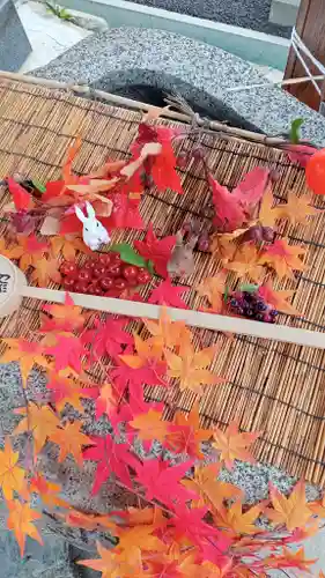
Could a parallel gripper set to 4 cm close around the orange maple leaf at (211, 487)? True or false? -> false
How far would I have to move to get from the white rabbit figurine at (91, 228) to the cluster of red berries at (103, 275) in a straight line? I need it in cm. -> 5.1
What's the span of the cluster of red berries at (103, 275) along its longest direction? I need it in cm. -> 9.0
